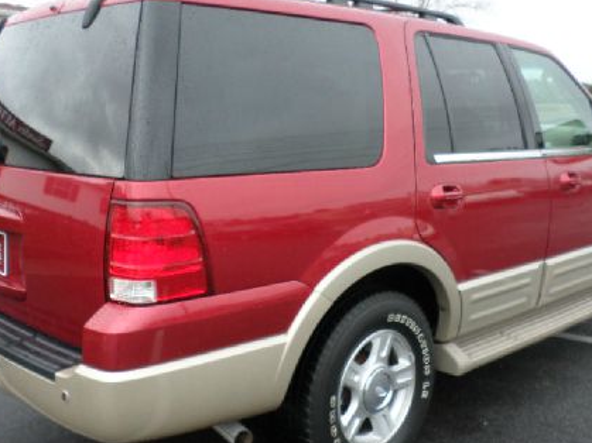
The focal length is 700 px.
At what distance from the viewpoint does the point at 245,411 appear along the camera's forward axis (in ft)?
7.79

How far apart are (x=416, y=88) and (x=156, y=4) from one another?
122 centimetres

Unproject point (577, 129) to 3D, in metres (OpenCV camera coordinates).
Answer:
(1.57, -0.52, 3.94)

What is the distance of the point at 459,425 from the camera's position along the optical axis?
3401mm

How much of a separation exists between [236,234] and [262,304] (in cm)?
26

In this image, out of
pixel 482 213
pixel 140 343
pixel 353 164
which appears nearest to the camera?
pixel 140 343

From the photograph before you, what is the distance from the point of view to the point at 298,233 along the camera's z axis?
7.93 ft

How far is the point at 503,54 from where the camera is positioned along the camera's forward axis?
141 inches

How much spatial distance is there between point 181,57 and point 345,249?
90 cm

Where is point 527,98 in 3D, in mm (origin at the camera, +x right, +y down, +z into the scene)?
(1194, -638, 3616)

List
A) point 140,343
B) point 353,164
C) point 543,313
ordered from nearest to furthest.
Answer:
point 140,343 → point 353,164 → point 543,313

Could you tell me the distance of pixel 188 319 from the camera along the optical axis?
216 cm

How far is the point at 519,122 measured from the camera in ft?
11.5

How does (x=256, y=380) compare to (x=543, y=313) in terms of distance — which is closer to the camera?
(x=256, y=380)

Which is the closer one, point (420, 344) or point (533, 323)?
point (420, 344)

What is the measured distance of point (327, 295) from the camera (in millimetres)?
2497

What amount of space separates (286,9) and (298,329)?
1.19 meters

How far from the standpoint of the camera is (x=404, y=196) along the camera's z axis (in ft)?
9.12

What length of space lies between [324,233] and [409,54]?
98 centimetres

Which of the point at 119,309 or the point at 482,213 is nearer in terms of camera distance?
the point at 119,309

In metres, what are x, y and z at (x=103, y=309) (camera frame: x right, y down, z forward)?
(-0.60, 0.27, 2.15)

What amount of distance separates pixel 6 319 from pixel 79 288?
609 millimetres

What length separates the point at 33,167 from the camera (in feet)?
7.96
